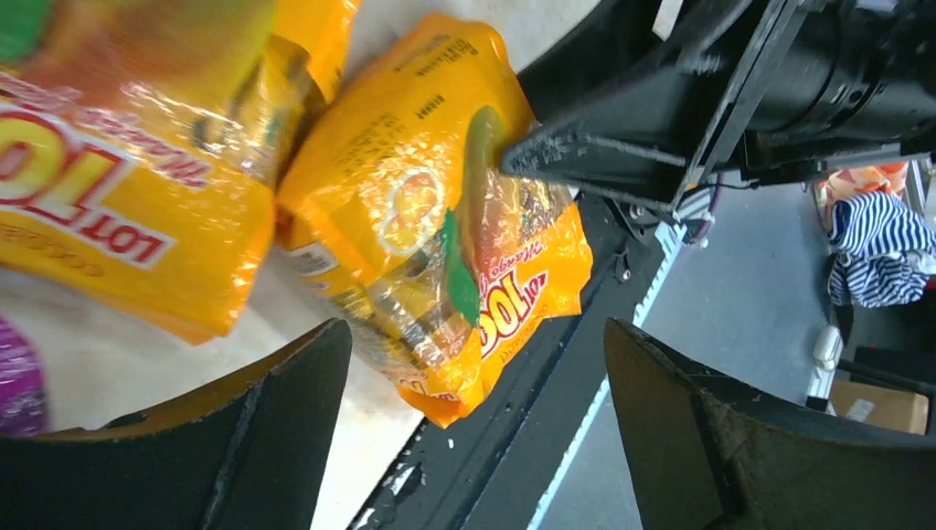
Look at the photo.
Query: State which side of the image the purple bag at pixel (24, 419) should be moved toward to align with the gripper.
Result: right
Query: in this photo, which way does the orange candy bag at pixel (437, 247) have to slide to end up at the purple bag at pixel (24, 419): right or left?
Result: left
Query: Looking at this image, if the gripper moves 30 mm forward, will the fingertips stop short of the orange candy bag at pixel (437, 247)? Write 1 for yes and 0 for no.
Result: 1
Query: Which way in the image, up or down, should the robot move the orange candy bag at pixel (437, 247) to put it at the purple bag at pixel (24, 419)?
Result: down
